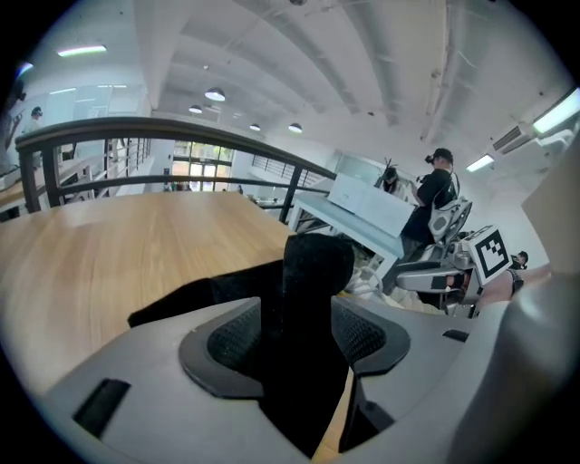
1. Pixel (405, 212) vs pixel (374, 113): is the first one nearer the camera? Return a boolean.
true
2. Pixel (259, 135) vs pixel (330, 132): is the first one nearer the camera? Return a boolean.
false
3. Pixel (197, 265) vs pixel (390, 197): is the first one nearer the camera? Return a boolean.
true
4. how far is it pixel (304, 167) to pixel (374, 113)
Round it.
I get 516 cm.
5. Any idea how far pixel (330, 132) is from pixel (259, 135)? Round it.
I'd say 430 cm.
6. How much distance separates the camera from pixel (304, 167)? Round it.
Maybe 105 cm.
